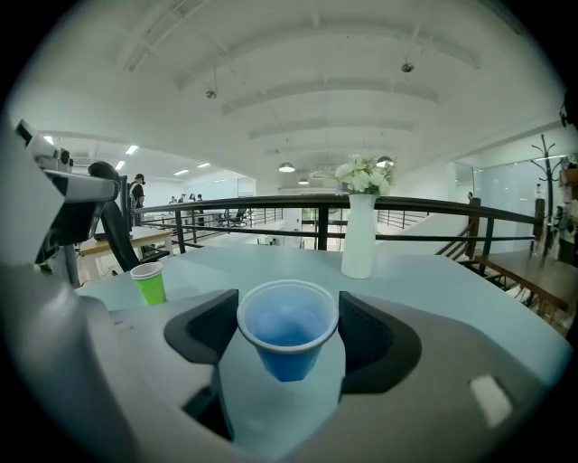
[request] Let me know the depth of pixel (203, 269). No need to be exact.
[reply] I'd estimate 16 inches.
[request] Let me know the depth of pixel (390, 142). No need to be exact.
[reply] I'd estimate 144 inches.
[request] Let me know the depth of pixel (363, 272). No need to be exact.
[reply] I'd estimate 14 inches.
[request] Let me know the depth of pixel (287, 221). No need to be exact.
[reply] I'd estimate 300 inches.
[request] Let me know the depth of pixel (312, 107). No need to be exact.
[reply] I'd estimate 115 inches.
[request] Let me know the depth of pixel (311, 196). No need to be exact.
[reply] I'd estimate 31 inches.
